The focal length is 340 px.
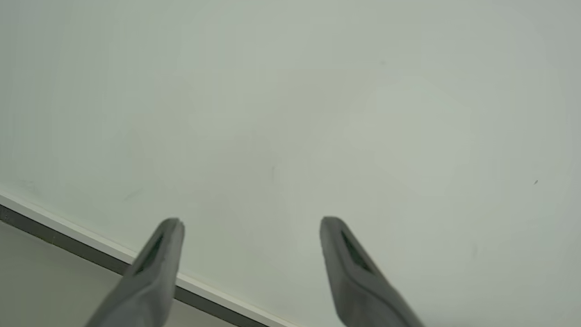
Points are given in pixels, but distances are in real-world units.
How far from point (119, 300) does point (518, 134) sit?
69.1cm

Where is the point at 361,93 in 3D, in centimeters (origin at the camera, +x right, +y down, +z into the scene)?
(11.0, -10.9, 57.2)

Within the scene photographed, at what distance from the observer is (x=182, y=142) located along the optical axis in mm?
582

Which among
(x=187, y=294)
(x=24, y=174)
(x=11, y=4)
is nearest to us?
(x=11, y=4)

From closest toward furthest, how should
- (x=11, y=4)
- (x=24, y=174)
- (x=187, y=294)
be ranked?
1. (x=11, y=4)
2. (x=24, y=174)
3. (x=187, y=294)

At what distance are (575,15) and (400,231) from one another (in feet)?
1.373

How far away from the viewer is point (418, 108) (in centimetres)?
58.8

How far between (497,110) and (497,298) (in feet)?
1.414

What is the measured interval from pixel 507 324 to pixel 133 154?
898mm

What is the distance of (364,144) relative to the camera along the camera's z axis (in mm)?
606

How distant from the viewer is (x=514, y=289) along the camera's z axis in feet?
2.477

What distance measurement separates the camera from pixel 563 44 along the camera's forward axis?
1.851 feet

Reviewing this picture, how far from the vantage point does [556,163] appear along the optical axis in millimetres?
642

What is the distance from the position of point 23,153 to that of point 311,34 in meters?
0.549

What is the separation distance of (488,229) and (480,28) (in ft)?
1.214

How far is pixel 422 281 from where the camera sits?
733mm

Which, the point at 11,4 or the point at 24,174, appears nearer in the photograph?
the point at 11,4

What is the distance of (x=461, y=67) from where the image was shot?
0.569m

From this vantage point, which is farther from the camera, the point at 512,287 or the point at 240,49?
the point at 512,287

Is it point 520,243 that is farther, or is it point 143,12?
point 520,243

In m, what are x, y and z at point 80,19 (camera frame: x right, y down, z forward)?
(-0.319, -0.221, 0.497)

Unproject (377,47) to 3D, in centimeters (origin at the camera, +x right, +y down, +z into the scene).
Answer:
(12.7, -17.1, 54.8)

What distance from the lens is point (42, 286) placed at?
1.815 ft
